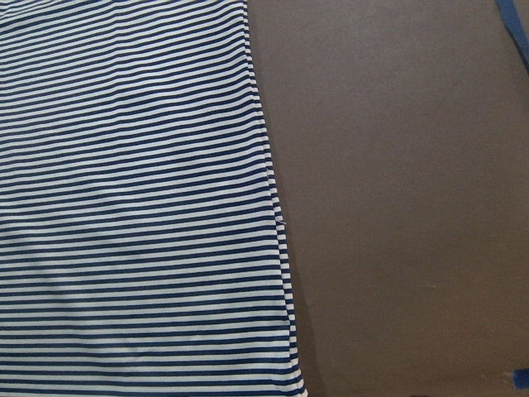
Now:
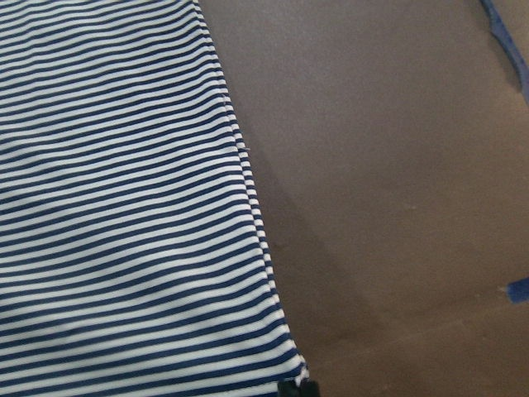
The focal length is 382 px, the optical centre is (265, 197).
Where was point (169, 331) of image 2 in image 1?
[213, 366]
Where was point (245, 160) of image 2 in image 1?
[285, 225]
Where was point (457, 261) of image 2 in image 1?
[468, 342]
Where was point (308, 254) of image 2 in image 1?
[332, 316]
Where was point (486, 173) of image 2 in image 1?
[510, 261]
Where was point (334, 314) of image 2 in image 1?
[349, 371]
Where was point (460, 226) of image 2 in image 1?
[476, 309]
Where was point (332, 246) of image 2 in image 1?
[354, 312]
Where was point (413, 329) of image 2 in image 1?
[418, 396]
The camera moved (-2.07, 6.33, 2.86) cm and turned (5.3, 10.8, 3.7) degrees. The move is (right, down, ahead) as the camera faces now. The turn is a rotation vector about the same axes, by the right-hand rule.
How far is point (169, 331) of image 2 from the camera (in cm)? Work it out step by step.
Match in image 1: (213, 366)
Lens distortion: small
Corrected for the turn = (213, 366) rotated by (-5.3, -10.8, -3.7) degrees = (146, 425)
Disparity in y = 425 - 331 = 94 px
Pixels from centre = 425 - 197 = 228 px
Depth = (focal length * move down - pixels from centre * move ahead) / disparity = (382 * 6.33 - 228 * 2.86) / 94 = (2418.06 - 652.08) / 94 = 1765.98 / 94 = 18.8 cm
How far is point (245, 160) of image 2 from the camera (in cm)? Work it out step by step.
Match in image 1: (285, 225)
Lens distortion: small
Corrected for the turn = (285, 225) rotated by (-5.3, -10.8, -3.7) degrees = (215, 262)
Disparity in y = 262 - 160 = 102 px
Pixels from centre = 262 - 197 = 65 px
Depth = (focal length * move down - pixels from centre * move ahead) / disparity = (382 * 6.33 - 65 * 2.86) / 102 = (2418.06 - 185.9) / 102 = 2232.16 / 102 = 21.9 cm
